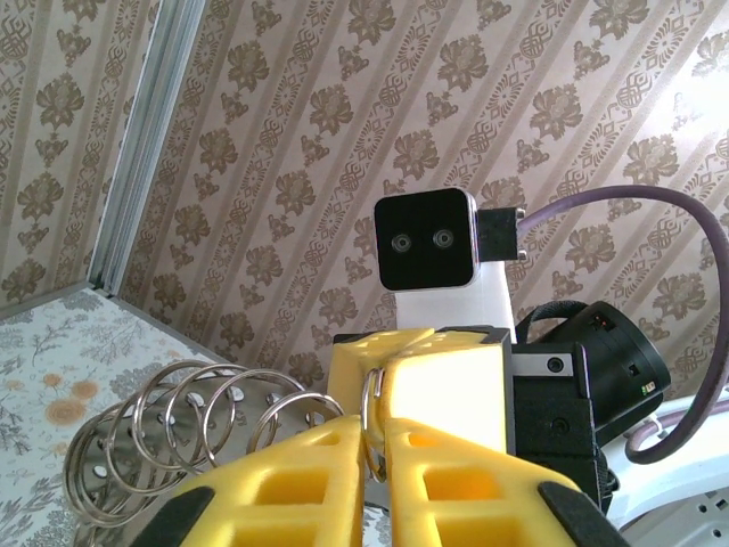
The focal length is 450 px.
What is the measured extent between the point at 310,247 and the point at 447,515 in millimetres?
668

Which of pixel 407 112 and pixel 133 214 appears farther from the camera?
pixel 133 214

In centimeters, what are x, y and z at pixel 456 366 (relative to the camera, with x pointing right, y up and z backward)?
(2.1, -2.2, -10.8)

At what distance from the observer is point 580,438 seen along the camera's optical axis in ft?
0.497

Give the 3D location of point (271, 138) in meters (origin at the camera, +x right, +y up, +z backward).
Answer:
(-0.148, 0.208, -0.677)

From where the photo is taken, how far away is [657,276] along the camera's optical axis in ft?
2.038

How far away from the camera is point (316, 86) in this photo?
0.643 meters

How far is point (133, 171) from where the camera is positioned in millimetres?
720

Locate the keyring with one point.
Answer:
[367,401]

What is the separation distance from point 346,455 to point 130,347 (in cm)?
68.9

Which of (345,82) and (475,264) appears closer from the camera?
(475,264)

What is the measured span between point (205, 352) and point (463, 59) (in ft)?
1.940

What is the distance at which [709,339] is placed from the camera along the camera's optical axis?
2.068ft

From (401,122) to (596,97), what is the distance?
10.15 inches

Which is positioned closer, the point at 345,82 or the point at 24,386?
the point at 24,386

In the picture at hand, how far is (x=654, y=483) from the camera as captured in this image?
27.6 centimetres

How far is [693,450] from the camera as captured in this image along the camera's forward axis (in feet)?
0.923

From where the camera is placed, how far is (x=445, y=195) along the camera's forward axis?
184 millimetres
